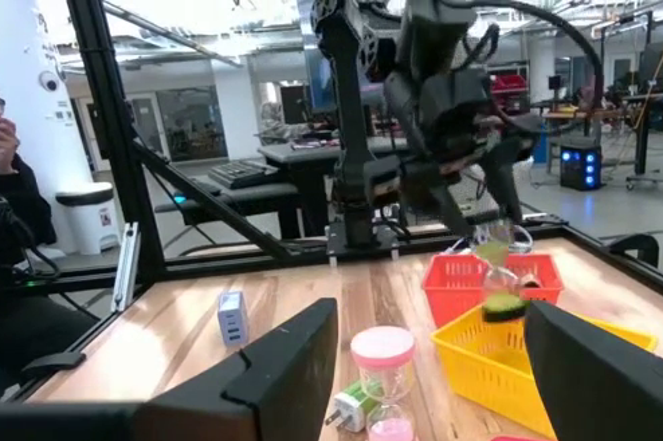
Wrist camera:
Operator: In which direction and by how much should the end effector translate sideways to align with the hourglass at (499, 268)?
Robot: 88 millimetres right
Operator: How much does the wrist need to advance for the fingertips to be even with the hourglass at (499, 268)?
Robot: 271 millimetres
